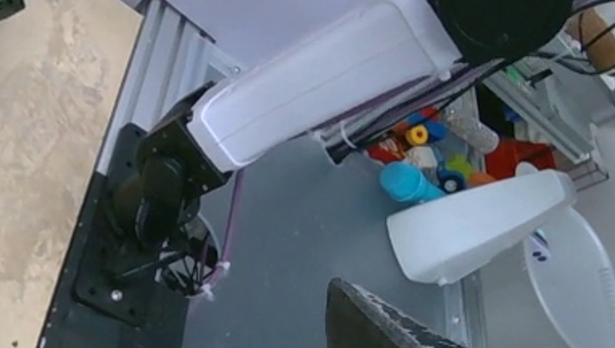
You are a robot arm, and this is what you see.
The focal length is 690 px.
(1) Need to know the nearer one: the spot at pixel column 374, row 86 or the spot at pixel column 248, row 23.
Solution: The spot at pixel column 374, row 86.
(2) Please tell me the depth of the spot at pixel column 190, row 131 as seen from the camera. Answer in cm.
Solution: 50.4 centimeters.
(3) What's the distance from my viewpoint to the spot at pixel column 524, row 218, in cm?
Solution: 83.5 centimeters.
